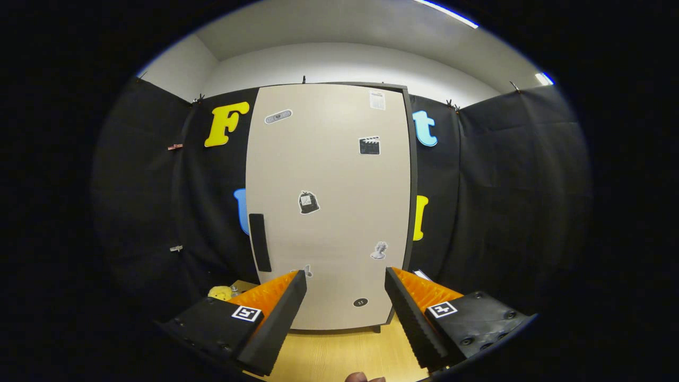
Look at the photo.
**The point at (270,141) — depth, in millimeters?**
281

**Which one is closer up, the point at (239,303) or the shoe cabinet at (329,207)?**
point at (239,303)

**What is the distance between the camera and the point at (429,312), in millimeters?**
67

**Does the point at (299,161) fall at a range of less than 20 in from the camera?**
yes

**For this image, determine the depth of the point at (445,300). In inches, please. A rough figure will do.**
3

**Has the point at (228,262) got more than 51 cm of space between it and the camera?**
yes

